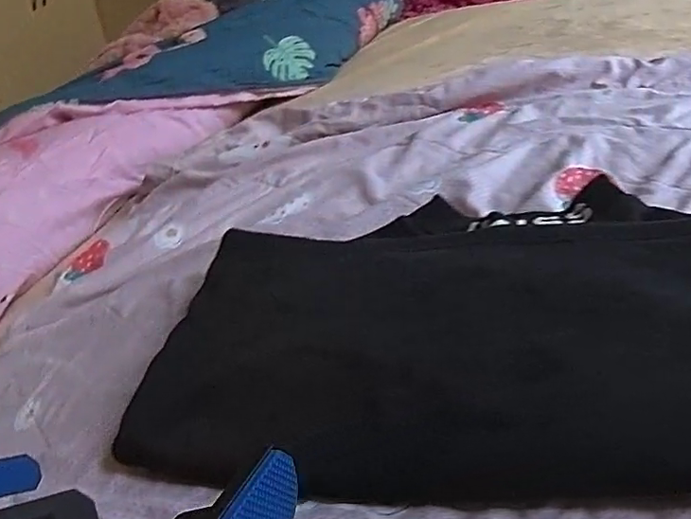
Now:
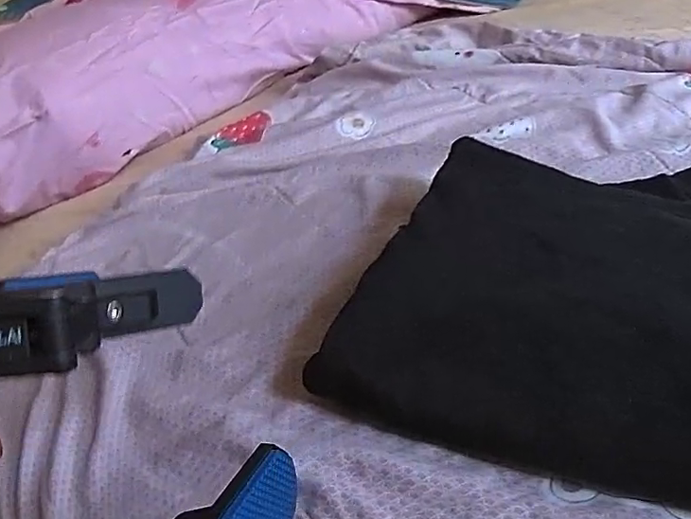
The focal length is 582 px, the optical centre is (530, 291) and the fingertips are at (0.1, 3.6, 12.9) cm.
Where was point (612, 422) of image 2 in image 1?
[315, 444]
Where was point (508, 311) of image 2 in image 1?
[247, 370]
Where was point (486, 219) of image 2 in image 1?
[243, 297]
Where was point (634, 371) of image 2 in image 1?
[334, 398]
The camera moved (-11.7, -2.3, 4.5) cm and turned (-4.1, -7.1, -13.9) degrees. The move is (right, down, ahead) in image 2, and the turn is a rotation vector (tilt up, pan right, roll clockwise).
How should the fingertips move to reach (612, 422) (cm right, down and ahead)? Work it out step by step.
Match in image 1: (315, 444)
Lens distortion: too large to triangulate
Estimated depth ~ 23.1 cm
Right of the camera = (x - centre x) * depth / focal length = (612 - 530) * 23.1 / 582 = 3.3 cm
Down from the camera = (y - centre y) * depth / focal length = (422 - 291) * 23.1 / 582 = 5.2 cm
Offset = (right, down, depth) - fingertips = (3.3, 5.2, 23.1) - (0.1, 3.6, 12.9) = (3.2, 1.6, 10.2) cm
Would closing now pinch that exact spot? no
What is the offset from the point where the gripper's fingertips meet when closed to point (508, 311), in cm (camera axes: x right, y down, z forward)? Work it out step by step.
Match in image 1: (247, 370)
Lens distortion: too large to triangulate
Estimated depth ~ 27.9 cm
Right of the camera = (x - centre x) * depth / focal length = (508 - 530) * 27.9 / 582 = -1.1 cm
Down from the camera = (y - centre y) * depth / focal length = (311 - 291) * 27.9 / 582 = 1.0 cm
Offset = (right, down, depth) - fingertips = (-1.1, 1.0, 27.9) - (0.1, 3.6, 12.9) = (-1.2, -2.6, 15.0) cm
Would closing now pinch that exact spot? no
